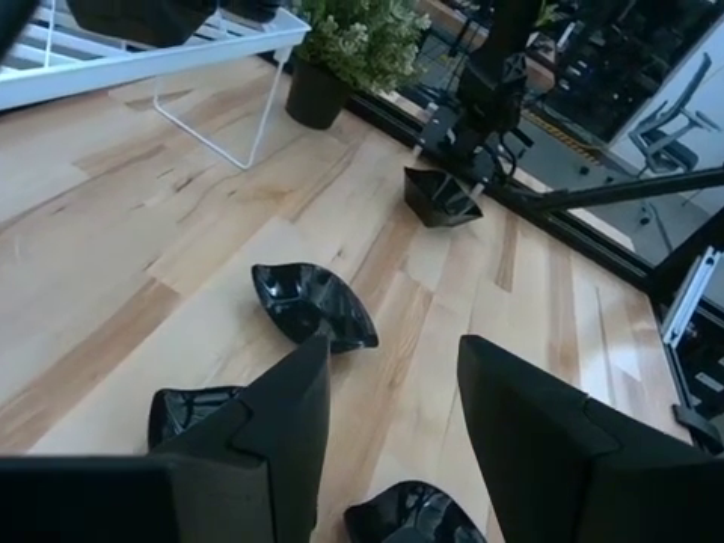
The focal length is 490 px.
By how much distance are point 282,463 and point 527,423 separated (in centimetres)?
3.7

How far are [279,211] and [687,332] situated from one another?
0.648m

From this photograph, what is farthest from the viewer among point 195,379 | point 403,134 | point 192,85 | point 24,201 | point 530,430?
point 403,134

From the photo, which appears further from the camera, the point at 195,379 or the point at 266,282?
the point at 266,282

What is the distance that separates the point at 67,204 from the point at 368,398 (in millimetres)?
275

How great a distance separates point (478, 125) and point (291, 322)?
0.470 metres

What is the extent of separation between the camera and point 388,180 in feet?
2.065

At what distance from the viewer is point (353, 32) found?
51.3 centimetres

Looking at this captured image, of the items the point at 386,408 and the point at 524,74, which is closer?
the point at 386,408

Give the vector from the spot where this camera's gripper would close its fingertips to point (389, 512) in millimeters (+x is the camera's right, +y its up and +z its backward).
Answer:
(8, -122, -177)

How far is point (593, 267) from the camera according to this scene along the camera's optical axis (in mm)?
720

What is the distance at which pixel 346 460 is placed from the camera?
0.322 metres

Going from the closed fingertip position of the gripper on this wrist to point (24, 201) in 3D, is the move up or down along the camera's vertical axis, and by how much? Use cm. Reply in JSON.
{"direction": "up", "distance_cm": 7.2}

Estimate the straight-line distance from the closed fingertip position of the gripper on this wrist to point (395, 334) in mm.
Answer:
325

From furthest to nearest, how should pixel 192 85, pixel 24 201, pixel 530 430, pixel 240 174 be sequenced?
1. pixel 192 85
2. pixel 240 174
3. pixel 24 201
4. pixel 530 430

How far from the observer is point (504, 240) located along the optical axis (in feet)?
2.147

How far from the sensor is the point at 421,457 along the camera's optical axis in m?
0.351

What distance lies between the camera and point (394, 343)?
0.423 meters

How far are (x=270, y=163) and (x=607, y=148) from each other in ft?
12.646

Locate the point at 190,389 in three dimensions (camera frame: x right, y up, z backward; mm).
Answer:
(-110, -76, -309)

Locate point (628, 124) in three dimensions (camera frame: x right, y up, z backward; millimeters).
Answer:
(1969, 1089, -3639)

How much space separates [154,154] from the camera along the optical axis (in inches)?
18.06

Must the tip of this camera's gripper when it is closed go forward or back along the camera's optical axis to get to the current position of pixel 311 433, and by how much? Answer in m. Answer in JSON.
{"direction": "back", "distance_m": 0.028}

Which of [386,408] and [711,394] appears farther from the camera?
[711,394]

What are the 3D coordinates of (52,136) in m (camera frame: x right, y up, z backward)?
(-0.268, 0.117, -0.415)

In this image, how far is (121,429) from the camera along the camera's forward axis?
0.897 ft

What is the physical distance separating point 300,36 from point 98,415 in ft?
1.077
